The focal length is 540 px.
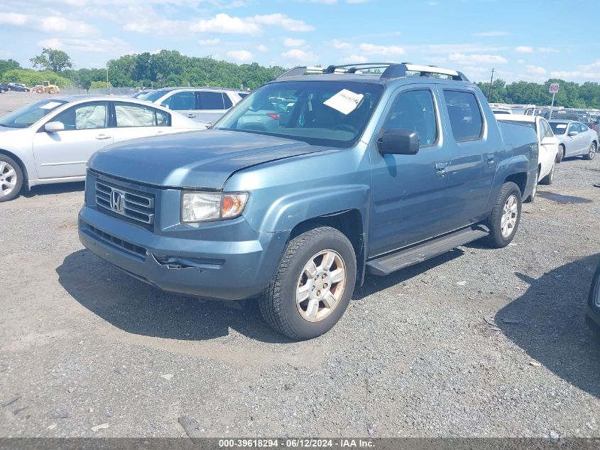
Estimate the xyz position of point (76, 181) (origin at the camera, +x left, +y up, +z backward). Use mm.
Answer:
(3754, 727, -9078)

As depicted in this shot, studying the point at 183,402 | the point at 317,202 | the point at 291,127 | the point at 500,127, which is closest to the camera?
the point at 183,402

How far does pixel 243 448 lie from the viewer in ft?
9.45

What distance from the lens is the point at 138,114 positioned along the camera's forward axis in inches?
376

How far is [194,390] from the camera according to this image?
11.1 feet

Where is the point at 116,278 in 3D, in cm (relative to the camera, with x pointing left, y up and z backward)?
(173, -50, -510)

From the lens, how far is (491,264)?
20.5 feet

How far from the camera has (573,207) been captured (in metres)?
10.1

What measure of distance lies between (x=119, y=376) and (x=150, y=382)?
0.22 m

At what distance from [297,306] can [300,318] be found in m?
0.09

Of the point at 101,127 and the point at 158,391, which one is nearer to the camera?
the point at 158,391

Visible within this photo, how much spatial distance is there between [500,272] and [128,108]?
22.3ft

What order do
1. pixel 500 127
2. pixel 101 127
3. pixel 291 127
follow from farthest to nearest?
pixel 101 127, pixel 500 127, pixel 291 127

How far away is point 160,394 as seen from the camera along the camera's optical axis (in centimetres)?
330

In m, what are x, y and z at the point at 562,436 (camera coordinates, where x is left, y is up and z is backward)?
(-1.51, -1.22, -3.11)

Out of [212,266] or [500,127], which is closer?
[212,266]

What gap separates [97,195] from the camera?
4281mm

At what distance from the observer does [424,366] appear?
3824mm

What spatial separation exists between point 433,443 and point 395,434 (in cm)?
21

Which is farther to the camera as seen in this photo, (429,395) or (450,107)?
(450,107)

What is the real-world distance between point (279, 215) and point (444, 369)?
1.59 m

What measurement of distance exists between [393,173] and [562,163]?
1574 centimetres

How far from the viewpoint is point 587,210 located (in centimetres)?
983
